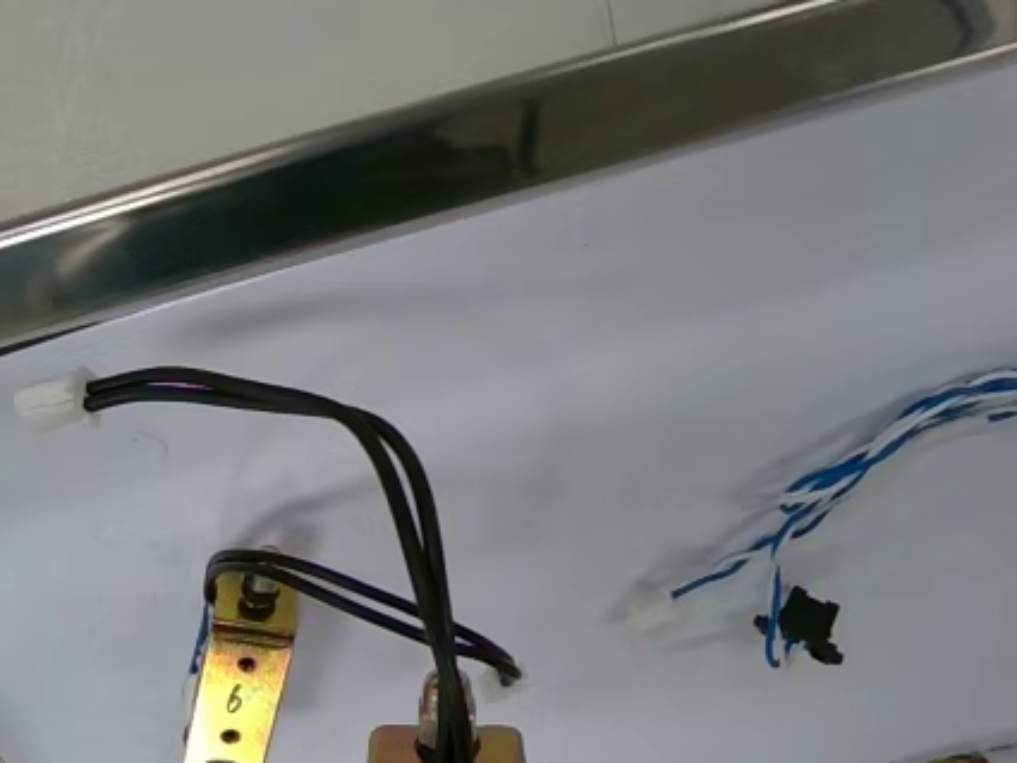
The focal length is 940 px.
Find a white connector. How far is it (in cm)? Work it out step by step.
Position in the image: (49, 403)
Edges: (15, 410), (86, 396)
Apparent size = √((86 − 15)² + (410 − 396)²) = 72 px
True size ≈ 1.1 cm
Distance = focal length × true size ÷ apparent size = 940 × 1.1 ÷ 72 = 14.4 cm
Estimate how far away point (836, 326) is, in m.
0.152
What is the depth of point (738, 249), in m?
0.145
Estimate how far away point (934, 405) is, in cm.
16.1
